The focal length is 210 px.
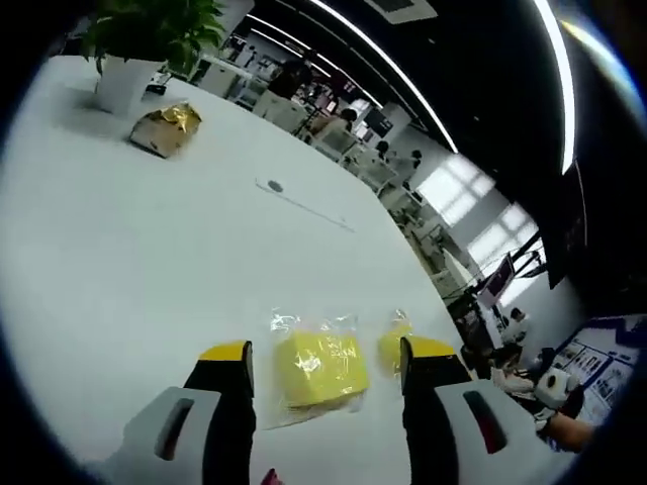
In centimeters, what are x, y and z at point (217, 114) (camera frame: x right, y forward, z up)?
(-36.1, 54.5, 42.2)

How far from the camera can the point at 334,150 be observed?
8.156 ft

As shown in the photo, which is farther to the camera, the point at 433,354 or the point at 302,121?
the point at 302,121

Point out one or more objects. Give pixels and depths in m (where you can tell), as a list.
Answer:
- white counter (132, 262)
- square yellow block (319, 368): 0.179 m
- round yellow block (393, 347): 0.296 m
- potted plant (136, 45)
- gold packet (164, 127): 0.236 m

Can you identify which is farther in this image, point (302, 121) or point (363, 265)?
point (302, 121)

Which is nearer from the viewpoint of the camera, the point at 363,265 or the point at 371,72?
the point at 363,265

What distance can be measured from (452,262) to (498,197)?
3455 millimetres

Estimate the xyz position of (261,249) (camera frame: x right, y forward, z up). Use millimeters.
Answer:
(-96, 302, -9)

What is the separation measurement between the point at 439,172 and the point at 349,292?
5862 millimetres

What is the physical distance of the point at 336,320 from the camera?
0.991 feet

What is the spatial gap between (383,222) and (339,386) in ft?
2.561

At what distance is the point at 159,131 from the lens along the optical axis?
23.5cm

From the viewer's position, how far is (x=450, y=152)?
488.1cm

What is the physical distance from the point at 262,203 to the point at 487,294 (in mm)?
972

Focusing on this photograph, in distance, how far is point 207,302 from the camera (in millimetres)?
191

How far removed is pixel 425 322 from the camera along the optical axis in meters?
0.501

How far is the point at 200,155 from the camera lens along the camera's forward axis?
0.347 metres

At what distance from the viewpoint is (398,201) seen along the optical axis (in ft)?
15.294
